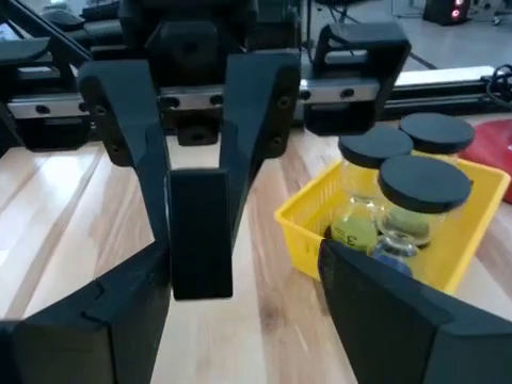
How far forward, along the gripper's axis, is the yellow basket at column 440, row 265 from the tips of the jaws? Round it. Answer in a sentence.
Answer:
In the pointing direction, the distance still to close between the jaws and the yellow basket at column 440, row 265 is 11 cm.
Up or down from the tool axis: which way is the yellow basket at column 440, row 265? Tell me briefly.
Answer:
It's down in the gripper's frame.
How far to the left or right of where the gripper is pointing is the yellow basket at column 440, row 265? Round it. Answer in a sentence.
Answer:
Laterally, the yellow basket at column 440, row 265 lies away from the gripper tips by 15 cm right.
